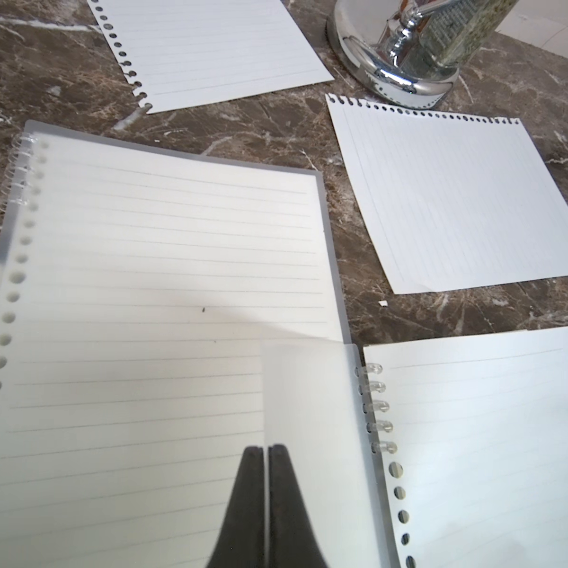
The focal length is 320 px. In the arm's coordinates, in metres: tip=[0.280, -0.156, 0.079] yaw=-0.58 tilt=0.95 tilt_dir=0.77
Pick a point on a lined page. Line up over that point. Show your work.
Lined page: pixel (198, 52)
Spot straight below the gripper: (222, 456)
Offset right in the picture ≈ -0.036 m
Offset up in the picture ≈ 0.273 m
Picture right, in the arm's axes = (cos(yaw), sin(yaw)) = (cos(-0.58), sin(-0.58)) = (0.836, -0.548)
Picture up, in the arm's axes = (-sin(yaw), cos(yaw)) = (0.548, 0.836)
Move = offset right · picture right + offset up · picture up = -0.036 · (0.836, -0.548) + 0.273 · (0.548, 0.836) = (0.120, 0.248) m
Target = tip + move = (0.280, -0.156) + (0.120, 0.248) = (0.400, 0.092) m
Distance to move = √(0.120² + 0.248²) = 0.276 m
Already lined up (within 0.02 m)? 0.276 ≥ 0.02, so no
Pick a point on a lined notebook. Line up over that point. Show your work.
Lined notebook: pixel (494, 495)
Spot straight below the gripper: (222, 456)
Offset right in the picture ≈ 0.160 m
Offset up in the picture ≈ -0.021 m
Picture right, in the arm's axes = (cos(yaw), sin(yaw)) = (cos(-0.58), sin(-0.58)) = (0.836, -0.548)
Picture up, in the arm's axes = (-sin(yaw), cos(yaw)) = (0.548, 0.836)
Move = offset right · picture right + offset up · picture up = 0.160 · (0.836, -0.548) + (-0.021) · (0.548, 0.836) = (0.122, -0.105) m
Target = tip + move = (0.280, -0.156) + (0.122, -0.105) = (0.402, -0.261) m
Distance to move = √(0.122² + (-0.105)²) = 0.161 m
Already lined up (within 0.02 m)? 0.161 ≥ 0.02, so no
